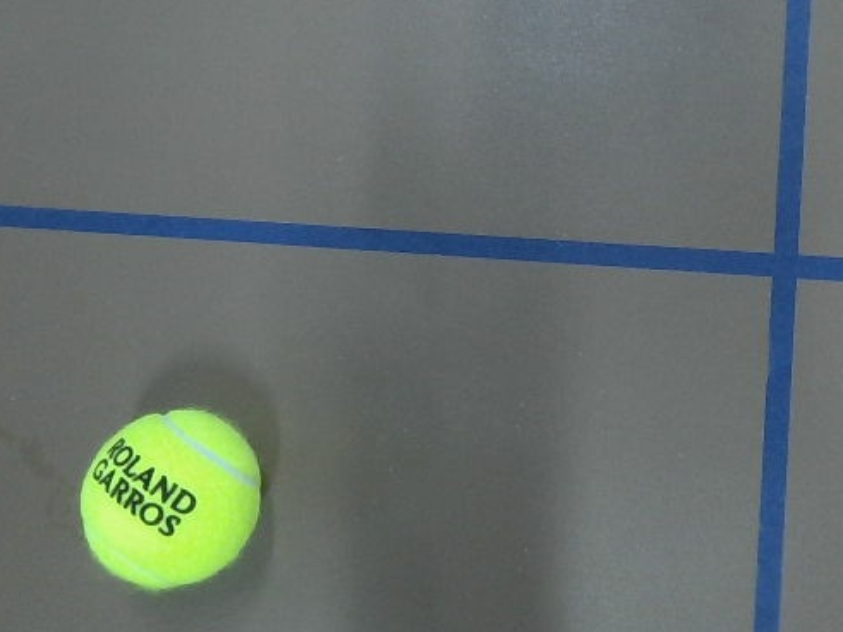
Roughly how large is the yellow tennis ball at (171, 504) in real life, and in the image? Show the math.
True size ≈ 6.5 cm
Edge pixels: (157, 415), (185, 582)
Size in the image = sqrt((185 - 157)^2 + (582 - 415)^2) = 169 px
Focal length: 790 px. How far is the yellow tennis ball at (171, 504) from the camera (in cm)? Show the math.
Distance from the camera = focal length * true size / size in the image = 790 * 6.5 / 169 = 30.4 cm
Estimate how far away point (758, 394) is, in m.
0.334
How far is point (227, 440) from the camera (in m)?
0.319
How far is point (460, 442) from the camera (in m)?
0.347
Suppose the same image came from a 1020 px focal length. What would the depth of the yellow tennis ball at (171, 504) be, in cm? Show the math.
Distance from the camera = focal length * true size / size in the image = 1020 * 6.5 / 169 = 39.2 cm
